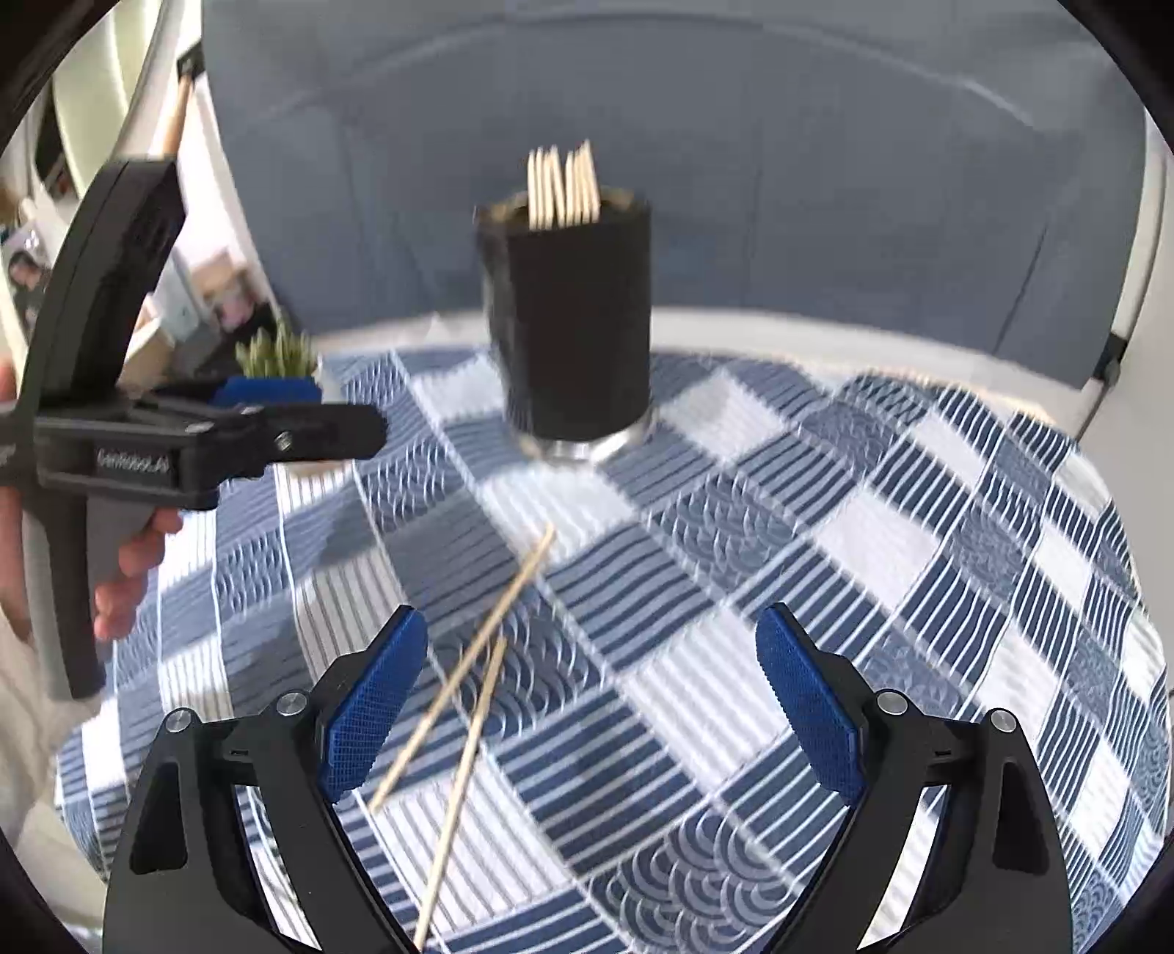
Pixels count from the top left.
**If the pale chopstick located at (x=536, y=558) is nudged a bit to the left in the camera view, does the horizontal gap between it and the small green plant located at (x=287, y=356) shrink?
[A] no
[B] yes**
B

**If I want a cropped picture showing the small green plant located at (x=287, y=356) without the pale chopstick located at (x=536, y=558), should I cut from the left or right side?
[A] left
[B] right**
B

